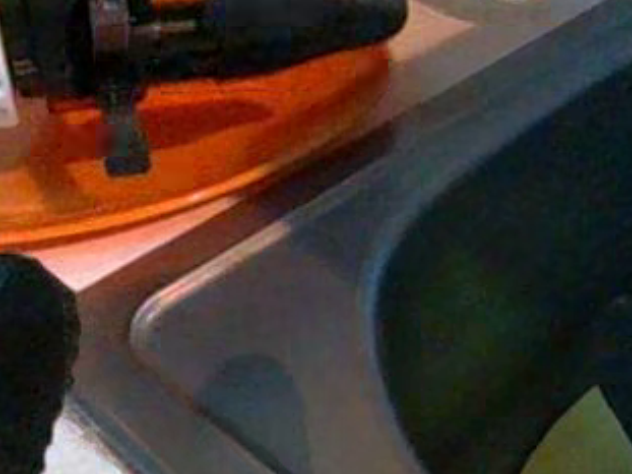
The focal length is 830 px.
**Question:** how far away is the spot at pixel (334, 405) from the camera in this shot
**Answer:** 7.5 inches

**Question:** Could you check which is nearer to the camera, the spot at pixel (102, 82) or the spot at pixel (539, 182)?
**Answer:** the spot at pixel (102, 82)

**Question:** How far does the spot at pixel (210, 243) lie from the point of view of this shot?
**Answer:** 9.5 inches

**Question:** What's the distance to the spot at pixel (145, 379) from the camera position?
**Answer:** 7.8 inches

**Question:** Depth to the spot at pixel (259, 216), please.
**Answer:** 9.9 inches

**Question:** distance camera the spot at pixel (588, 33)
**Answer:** 13.8 inches

